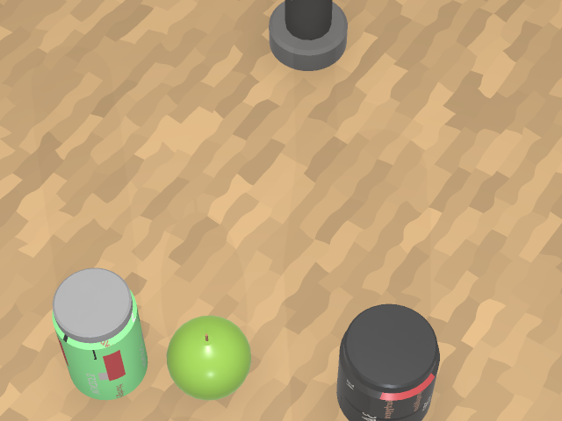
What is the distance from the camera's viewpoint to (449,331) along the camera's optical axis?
126.8cm

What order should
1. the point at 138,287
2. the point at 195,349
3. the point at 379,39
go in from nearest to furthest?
the point at 195,349
the point at 138,287
the point at 379,39

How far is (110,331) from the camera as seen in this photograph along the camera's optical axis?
3.689 feet

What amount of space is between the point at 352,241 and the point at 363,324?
0.600ft

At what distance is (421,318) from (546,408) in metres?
0.167

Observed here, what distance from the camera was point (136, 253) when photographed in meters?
1.317

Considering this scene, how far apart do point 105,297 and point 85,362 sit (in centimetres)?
6.5

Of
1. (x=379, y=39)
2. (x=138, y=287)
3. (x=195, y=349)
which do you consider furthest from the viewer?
(x=379, y=39)

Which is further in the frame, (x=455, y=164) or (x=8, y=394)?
(x=455, y=164)

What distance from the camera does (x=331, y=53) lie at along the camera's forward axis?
1421 mm

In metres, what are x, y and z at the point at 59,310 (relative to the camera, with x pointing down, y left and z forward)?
(0.087, 0.192, 1.133)

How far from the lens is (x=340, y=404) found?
121.5 centimetres

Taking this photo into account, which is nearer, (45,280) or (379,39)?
(45,280)

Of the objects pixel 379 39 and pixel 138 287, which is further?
pixel 379 39

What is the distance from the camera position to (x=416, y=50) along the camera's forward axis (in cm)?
145.6

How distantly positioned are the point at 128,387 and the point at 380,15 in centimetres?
53.3

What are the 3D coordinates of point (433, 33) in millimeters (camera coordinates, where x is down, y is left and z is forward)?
(-198, -171, 1468)

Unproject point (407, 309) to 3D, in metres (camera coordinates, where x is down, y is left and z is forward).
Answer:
(0.088, -0.112, 1.162)

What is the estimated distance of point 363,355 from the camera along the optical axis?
1.138m

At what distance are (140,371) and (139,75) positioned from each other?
1.214 ft

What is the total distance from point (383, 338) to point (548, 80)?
1.420 feet

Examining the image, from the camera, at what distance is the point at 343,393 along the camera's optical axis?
118.4cm

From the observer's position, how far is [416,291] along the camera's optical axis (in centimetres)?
129.2
